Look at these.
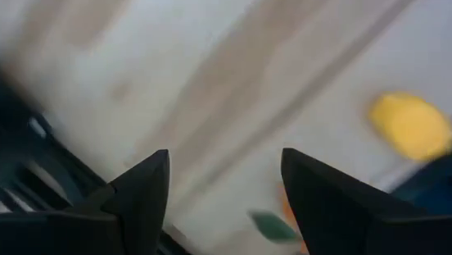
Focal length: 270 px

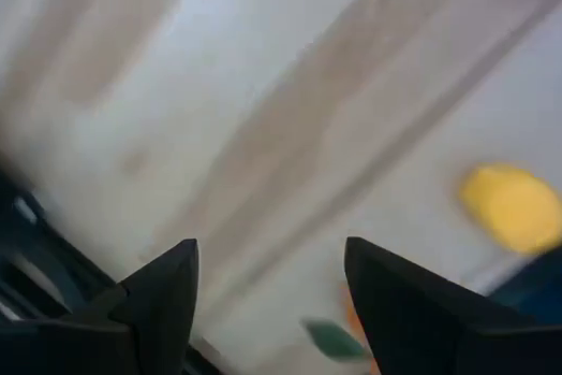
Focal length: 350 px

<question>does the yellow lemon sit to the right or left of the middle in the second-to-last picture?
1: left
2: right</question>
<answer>2</answer>
